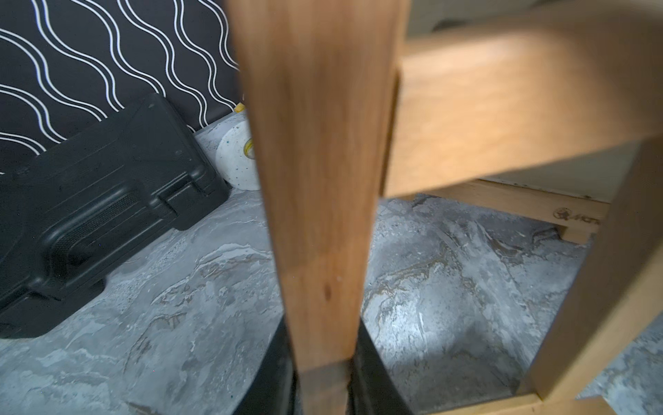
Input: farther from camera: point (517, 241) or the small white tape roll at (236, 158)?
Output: the small white tape roll at (236, 158)
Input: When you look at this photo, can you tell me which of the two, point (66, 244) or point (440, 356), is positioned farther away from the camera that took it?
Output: point (66, 244)
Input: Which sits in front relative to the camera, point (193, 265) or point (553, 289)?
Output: point (553, 289)
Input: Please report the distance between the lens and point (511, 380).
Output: 17.7 cm
